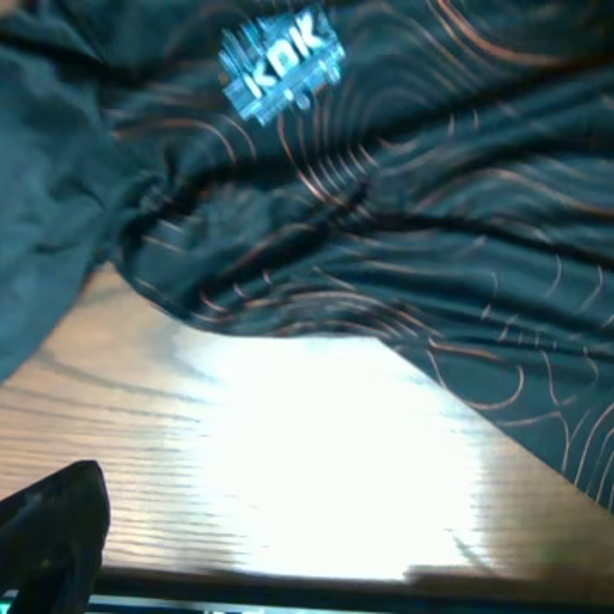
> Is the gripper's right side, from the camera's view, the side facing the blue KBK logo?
No.
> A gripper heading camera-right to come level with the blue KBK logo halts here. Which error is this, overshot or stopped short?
Overshot.
